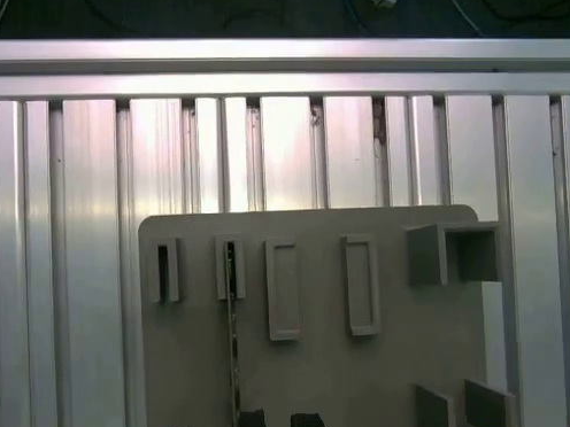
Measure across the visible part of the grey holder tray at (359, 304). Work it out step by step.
Actual size ≈ 20.4 cm
Edge pixels: (146, 371), (484, 353)
Size in the image = sqrt((484 - 146)^2 + (371 - 353)^2) = 338 px
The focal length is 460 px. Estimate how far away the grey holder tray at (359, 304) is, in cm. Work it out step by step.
Distance = focal length * actual size / size in the image = 460 * 20.4 / 338 = 27.8 cm
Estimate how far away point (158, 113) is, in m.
0.28
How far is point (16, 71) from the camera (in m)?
0.27
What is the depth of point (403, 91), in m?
0.29
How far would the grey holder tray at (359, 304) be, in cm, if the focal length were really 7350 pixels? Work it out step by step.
Distance = focal length * actual size / size in the image = 7350 * 20.4 / 338 = 443.6 cm
